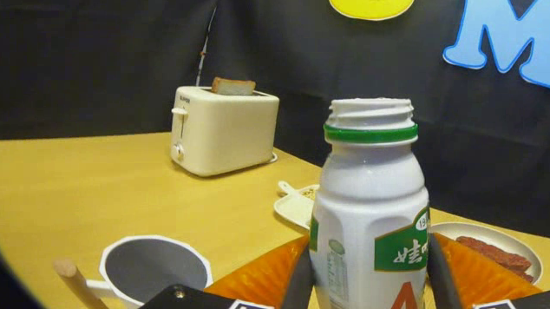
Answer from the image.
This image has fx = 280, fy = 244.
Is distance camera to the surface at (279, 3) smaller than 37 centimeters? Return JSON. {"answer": false}
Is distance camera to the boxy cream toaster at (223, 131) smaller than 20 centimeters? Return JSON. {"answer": false}
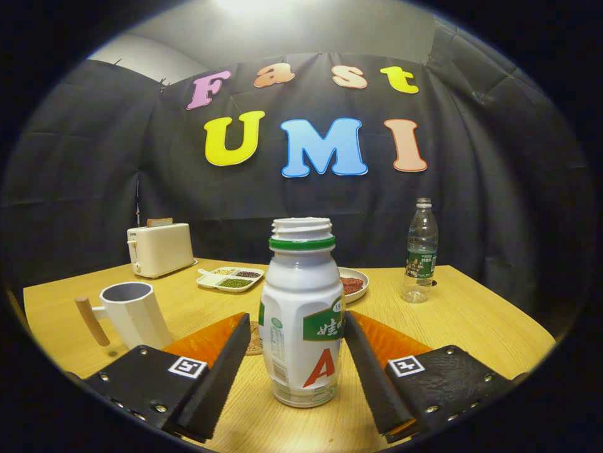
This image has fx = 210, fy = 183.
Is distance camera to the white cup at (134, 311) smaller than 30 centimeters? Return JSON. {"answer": true}
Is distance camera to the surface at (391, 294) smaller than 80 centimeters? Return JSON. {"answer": true}
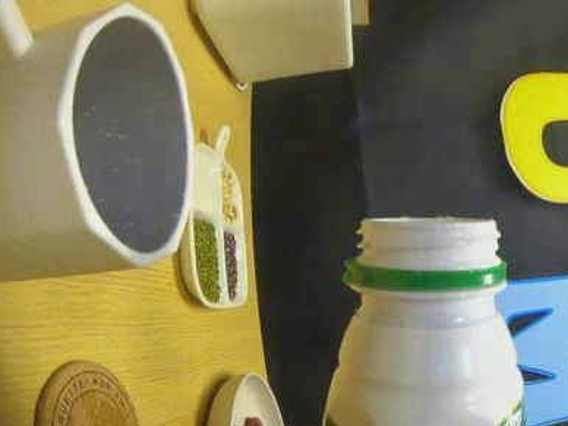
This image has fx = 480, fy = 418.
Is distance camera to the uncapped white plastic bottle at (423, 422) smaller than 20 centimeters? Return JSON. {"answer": true}
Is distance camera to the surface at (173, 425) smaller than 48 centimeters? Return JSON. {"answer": true}
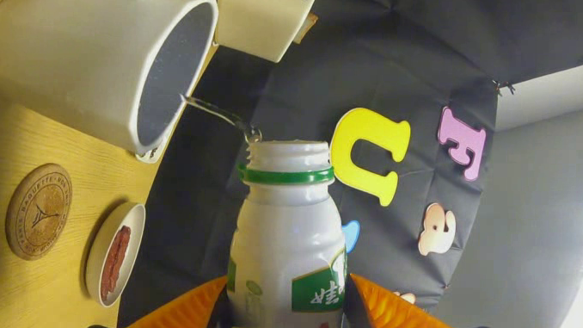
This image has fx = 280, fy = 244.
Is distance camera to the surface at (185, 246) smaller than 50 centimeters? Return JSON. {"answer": false}
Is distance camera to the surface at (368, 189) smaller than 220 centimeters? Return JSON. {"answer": true}
